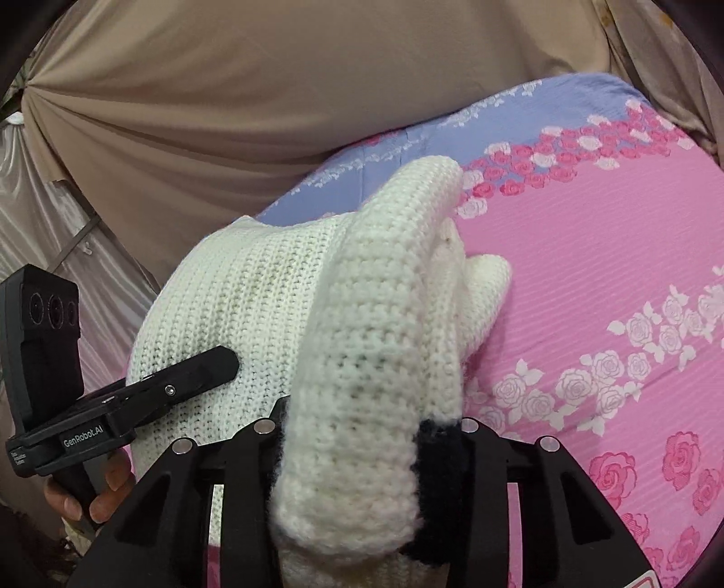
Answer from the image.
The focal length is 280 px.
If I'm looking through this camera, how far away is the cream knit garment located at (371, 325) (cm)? It's about 8.1 centimeters away.
